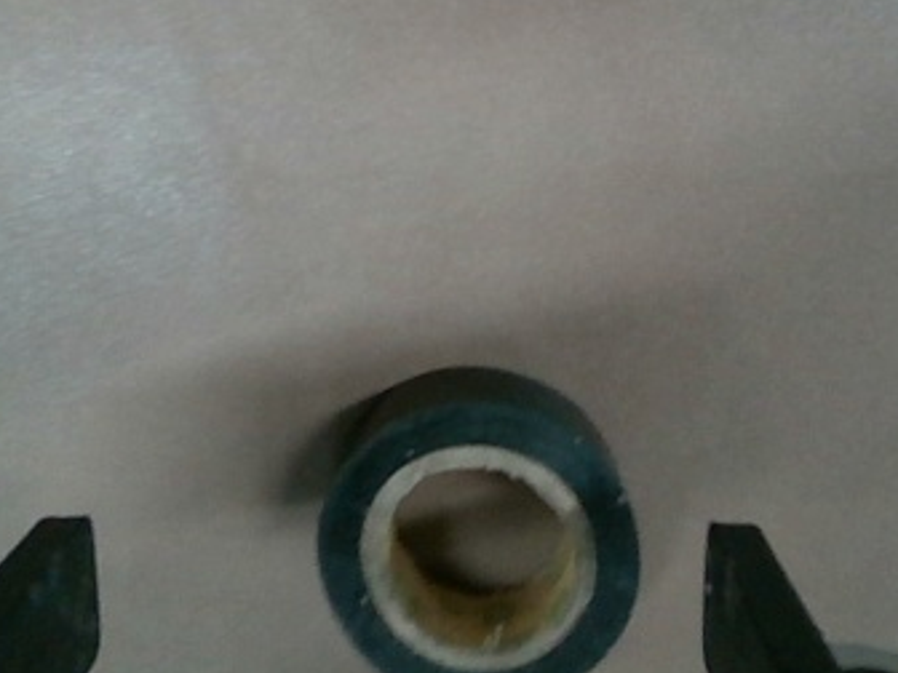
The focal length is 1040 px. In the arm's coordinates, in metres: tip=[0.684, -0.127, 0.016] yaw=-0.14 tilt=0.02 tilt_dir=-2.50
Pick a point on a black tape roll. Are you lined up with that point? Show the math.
Black tape roll: pixel (479, 538)
Where the gripper would land: (400, 589)
Offset right in the picture ~ 0.013 m
Offset up in the picture ~ 0.002 m
Picture right, in the arm's axes = (cos(yaw), sin(yaw)) = (cos(-0.14), sin(-0.14)) = (0.990, -0.140)
Picture up, in the arm's axes = (-sin(yaw), cos(yaw)) = (0.140, 0.990)
Move = offset right * picture right + offset up * picture up = 0.013 * (0.990, -0.140) + 0.002 * (0.140, 0.990) = (0.013, 0.000) m
Goal = tip + move = (0.684, -0.127) + (0.013, 0.000) = (0.697, -0.127) m
Distance to move = sqrt(0.013**2 + 0.000**2) = 0.013 m
Lined up (within 0.02 m)? 0.013 < 0.02, so yes
